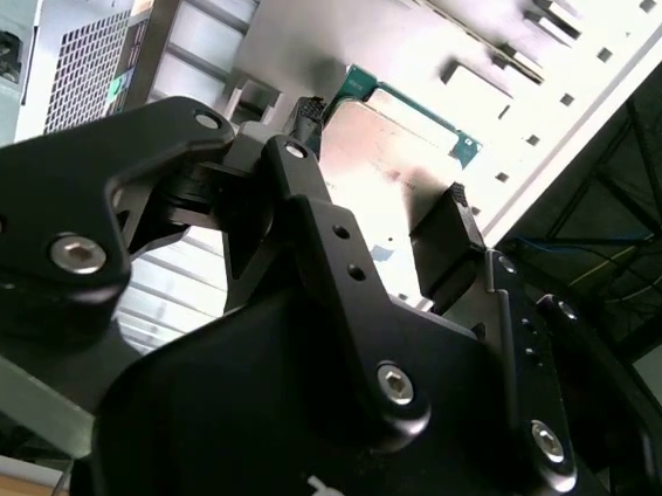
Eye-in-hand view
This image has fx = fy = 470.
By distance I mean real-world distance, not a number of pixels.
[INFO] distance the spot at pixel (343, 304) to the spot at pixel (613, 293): 1.73m
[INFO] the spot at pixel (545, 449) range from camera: 0.07m
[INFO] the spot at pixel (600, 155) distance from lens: 1.22m
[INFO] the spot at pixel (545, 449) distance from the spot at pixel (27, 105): 0.23m
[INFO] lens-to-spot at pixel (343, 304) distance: 0.08m
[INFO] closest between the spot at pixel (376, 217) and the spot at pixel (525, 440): the spot at pixel (525, 440)
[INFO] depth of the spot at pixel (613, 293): 1.52m
